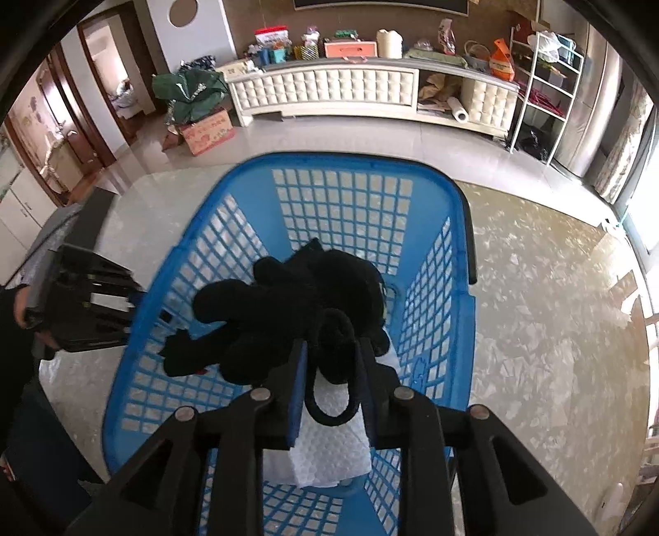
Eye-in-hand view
- Taking point <244, 318> as the closer one, how much farther is point <523, 312>? Measure in inches. Answer in a sentence.
- The additional distance from the camera to point <523, 312>, beyond point <244, 318>, is 4.1 inches.
- how much behind point <298, 455> is point <536, 214>
Measure in inches. Answer in a sentence.
- Point <536, 214> is more remote from the camera than point <298, 455> by 6.2 inches.
- Point <377, 117> is how far from the camera? Measure in inches. Answer in a sentence.
- The z-distance from the camera to point <377, 117> is 49.6 inches.
- What's the z-distance of point <216, 187> from the camera? Measure in inches. Answer in a sentence.
- From where the picture was taken, point <216, 187> is about 7.0 inches away.
